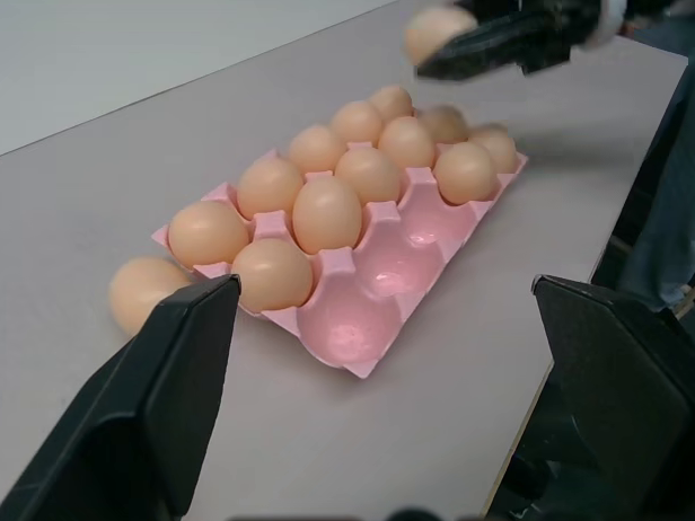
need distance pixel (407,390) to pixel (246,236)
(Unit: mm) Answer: around 114 mm
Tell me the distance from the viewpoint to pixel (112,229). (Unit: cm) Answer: around 26.9 cm
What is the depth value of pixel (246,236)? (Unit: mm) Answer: around 236 mm
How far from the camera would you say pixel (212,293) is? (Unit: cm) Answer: around 8.4 cm
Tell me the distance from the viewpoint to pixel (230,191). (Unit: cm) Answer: around 25.9 cm
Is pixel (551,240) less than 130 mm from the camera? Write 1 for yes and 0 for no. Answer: 0
